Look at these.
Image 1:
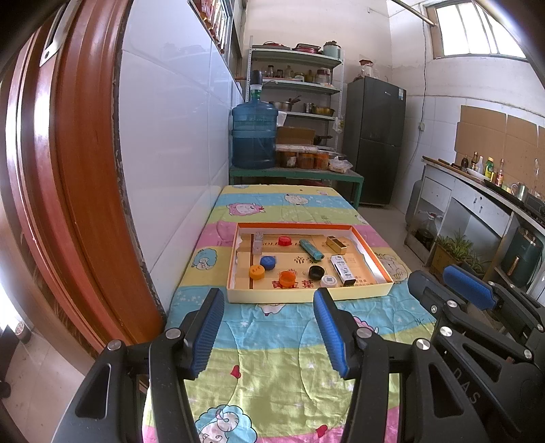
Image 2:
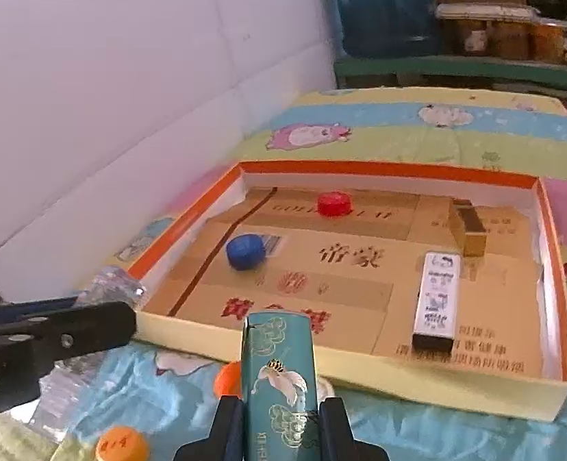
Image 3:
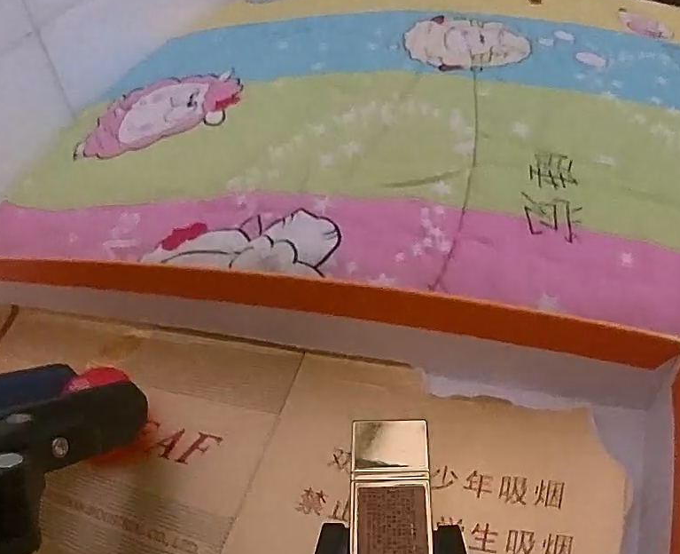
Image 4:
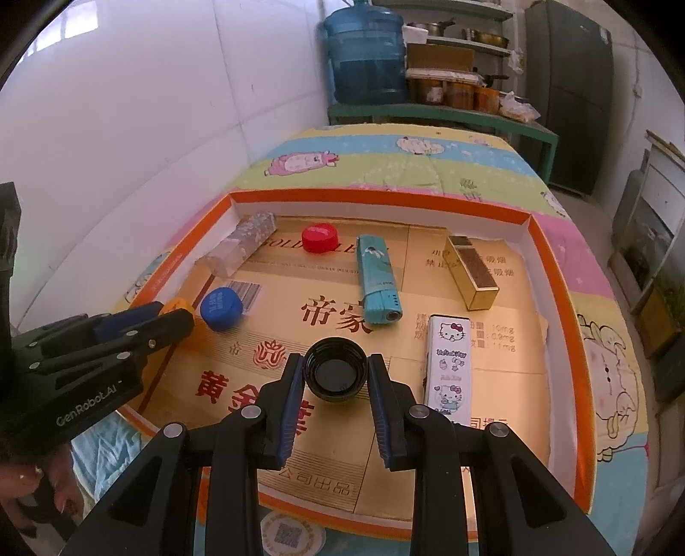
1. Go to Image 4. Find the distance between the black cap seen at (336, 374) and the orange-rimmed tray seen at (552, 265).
around 16.7cm
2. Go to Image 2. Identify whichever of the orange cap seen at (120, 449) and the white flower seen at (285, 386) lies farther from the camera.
the orange cap
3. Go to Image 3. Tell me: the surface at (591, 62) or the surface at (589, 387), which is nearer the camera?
the surface at (589, 387)
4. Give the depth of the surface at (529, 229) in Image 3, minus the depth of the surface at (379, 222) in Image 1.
-170.4cm
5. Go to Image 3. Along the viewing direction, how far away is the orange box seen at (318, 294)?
around 15.6cm
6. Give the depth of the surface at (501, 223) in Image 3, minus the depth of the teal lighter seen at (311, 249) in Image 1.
-23.7cm
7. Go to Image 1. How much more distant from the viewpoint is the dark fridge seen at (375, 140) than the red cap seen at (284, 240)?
around 137.1cm
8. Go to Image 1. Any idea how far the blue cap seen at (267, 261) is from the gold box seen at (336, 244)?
around 17.1cm
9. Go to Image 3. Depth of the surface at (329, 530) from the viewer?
around 10.5cm
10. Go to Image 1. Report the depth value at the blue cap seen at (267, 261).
around 40.5cm
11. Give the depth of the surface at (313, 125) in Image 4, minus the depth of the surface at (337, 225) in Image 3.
44.3cm
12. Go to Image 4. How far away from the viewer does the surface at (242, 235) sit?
around 20.6cm
